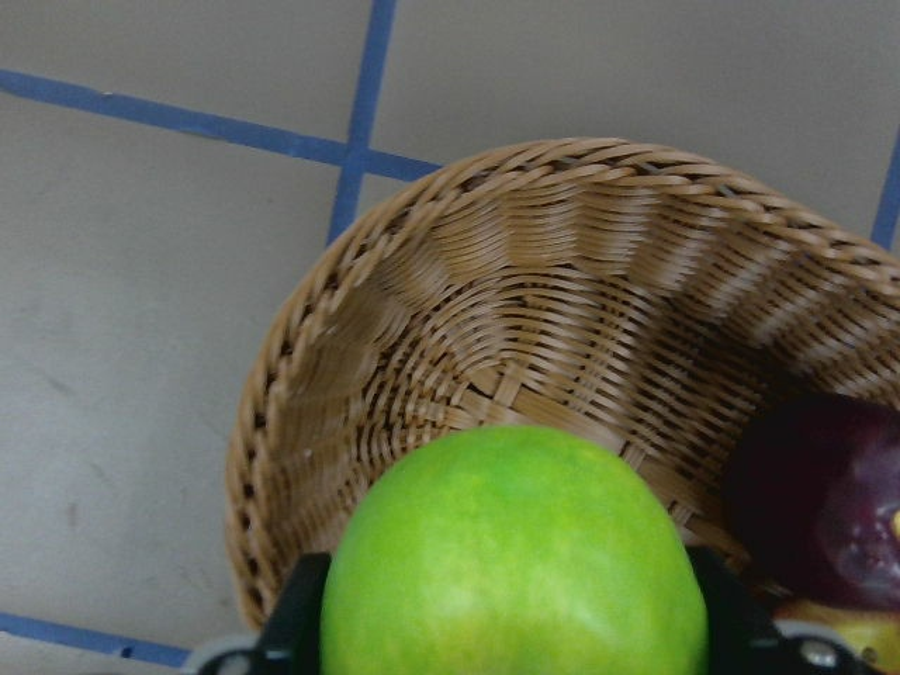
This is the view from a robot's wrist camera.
**Question:** relative position of the basket located at (613, 291) wrt fingertips in gripper coords
In centimetres, please. Roughly is fine.
**Answer:** right 6, up 6, forward 13

**Question:** In the gripper's frame of reference, is the green apple located at (511, 549) up or down from the jaws' axis, and how much? In centimetres, please. Roughly is fine.
**Answer:** up 2

